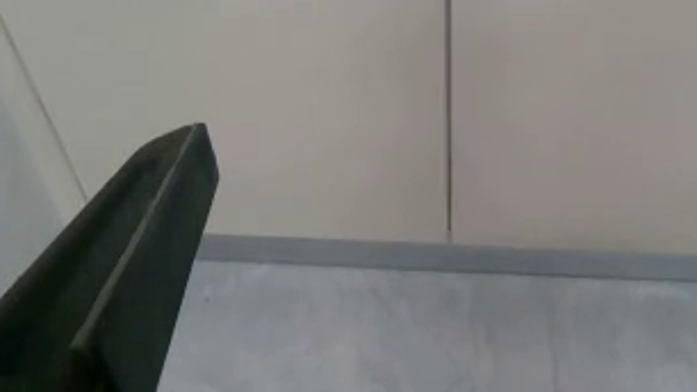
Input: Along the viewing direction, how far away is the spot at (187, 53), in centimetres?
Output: 70.2 cm
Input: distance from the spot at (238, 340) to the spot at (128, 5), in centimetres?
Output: 42.7 cm
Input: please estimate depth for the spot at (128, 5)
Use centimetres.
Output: 67.4 cm
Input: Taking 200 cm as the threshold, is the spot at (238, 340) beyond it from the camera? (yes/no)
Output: no
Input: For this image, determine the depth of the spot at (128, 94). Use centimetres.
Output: 74.8 cm
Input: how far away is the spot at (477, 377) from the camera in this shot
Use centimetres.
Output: 85.1 cm
